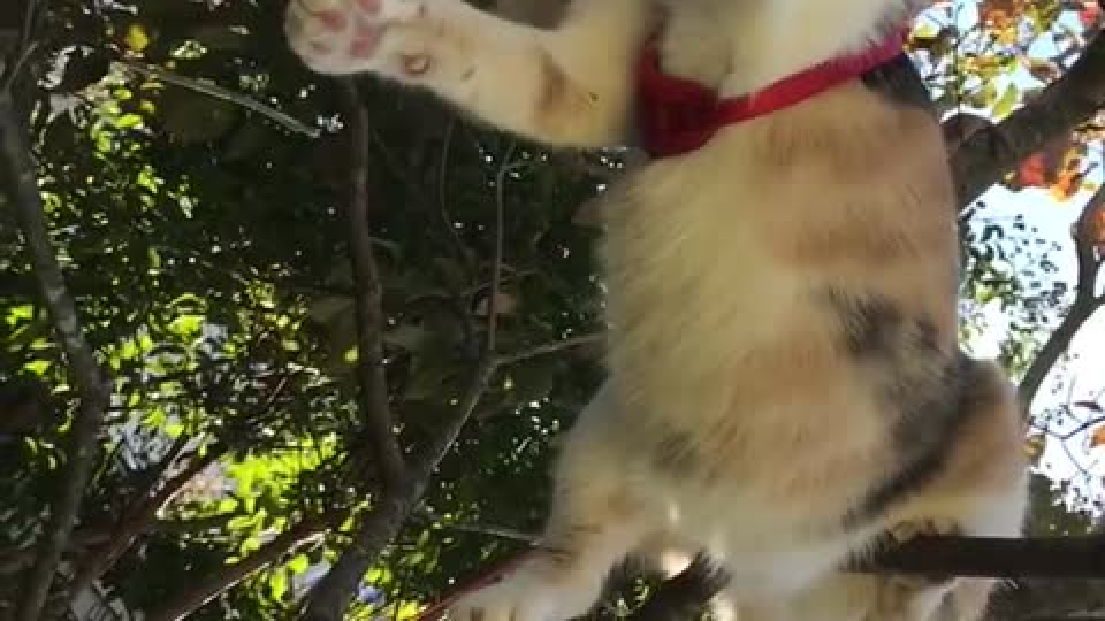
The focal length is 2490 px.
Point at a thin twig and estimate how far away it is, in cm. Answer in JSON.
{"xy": [369, 302], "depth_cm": 171.3}
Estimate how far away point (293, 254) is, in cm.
191.5
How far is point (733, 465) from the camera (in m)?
1.724
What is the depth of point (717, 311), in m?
1.704
